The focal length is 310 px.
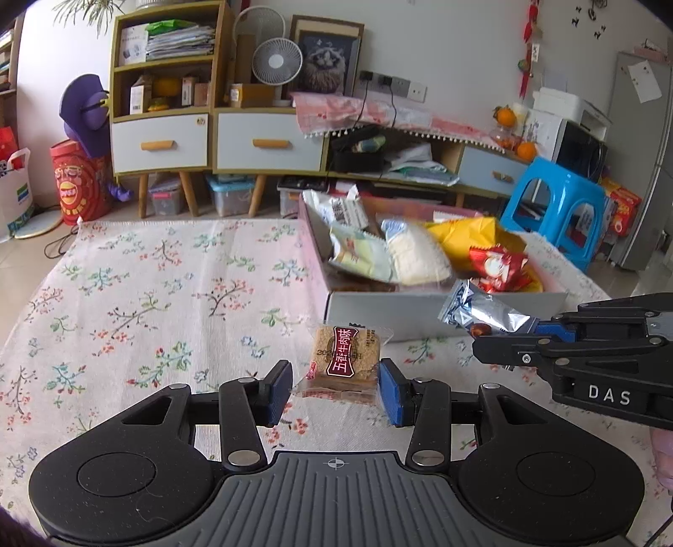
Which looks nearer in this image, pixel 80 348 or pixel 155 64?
pixel 80 348

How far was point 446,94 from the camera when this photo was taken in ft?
3.86

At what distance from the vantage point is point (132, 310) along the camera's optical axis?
228 mm

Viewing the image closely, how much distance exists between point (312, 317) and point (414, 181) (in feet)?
3.27

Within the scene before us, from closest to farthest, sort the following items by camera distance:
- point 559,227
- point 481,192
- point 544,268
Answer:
point 544,268
point 559,227
point 481,192

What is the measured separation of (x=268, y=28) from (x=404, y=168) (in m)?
0.77

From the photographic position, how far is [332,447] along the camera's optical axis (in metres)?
0.17

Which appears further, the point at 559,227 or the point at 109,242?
the point at 559,227

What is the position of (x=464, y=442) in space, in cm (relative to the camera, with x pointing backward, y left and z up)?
(-17.1, -8.1, -9.7)

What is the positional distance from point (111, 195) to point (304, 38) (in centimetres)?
100.1

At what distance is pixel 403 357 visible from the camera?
23.0 centimetres

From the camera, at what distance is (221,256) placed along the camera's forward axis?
1.010ft

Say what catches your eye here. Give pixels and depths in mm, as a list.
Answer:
- brown square cake [345, 358]: 148 mm
- table [147, 303]: 238 mm
- blue stool [560, 198]: 882 mm

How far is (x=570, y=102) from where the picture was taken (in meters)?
0.94

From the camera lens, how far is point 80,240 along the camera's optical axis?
29.7 cm

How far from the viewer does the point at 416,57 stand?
106.0 centimetres

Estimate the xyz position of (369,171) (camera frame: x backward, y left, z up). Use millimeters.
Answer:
(-1078, -118, 429)

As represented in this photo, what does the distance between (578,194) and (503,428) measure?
1.20 m
